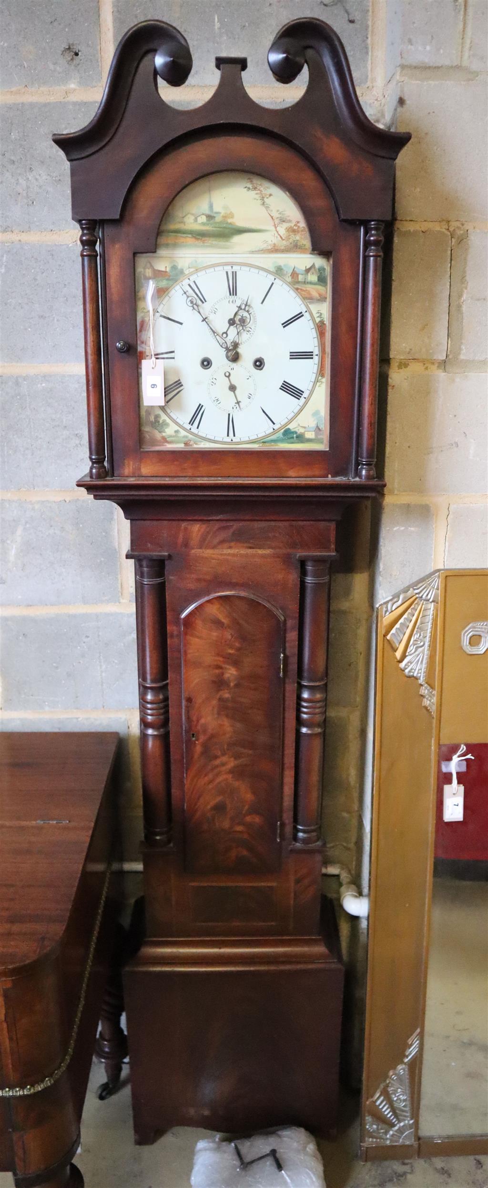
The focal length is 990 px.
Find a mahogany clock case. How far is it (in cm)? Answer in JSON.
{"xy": [229, 593], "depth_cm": 185.1}
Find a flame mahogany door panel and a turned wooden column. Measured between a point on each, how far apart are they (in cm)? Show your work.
Flame mahogany door panel: pixel (233, 733), depth: about 192.6 cm
Turned wooden column: pixel (152, 696), depth: about 190.8 cm
Offset across the image: about 17.3 cm
Depth offset = 192.6 - 190.8 = 1.8 cm
Distance = sqrt(offset across the image^2 + depth offset^2) = sqrt(17.3^2 + 1.8^2) = 17.4 cm
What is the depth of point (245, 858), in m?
1.996
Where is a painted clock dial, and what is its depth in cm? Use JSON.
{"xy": [237, 321], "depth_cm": 174.3}
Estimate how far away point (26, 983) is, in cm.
149.0
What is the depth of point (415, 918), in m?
2.039
